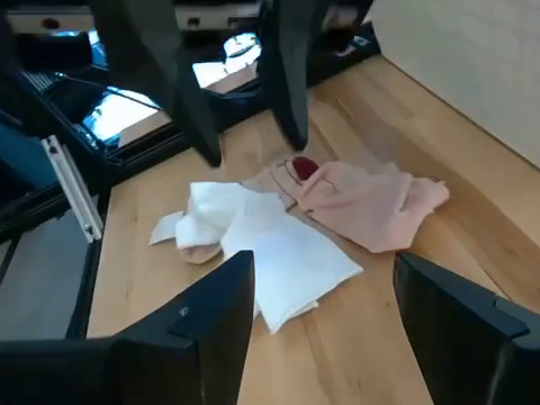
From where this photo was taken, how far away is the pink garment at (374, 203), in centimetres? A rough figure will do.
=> 32 cm
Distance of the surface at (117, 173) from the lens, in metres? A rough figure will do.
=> 0.57 m
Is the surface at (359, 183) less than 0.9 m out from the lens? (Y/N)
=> Y
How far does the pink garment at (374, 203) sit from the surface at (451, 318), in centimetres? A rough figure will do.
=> 26 cm
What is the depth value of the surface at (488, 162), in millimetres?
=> 318 mm
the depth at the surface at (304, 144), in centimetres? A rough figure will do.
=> 16 cm
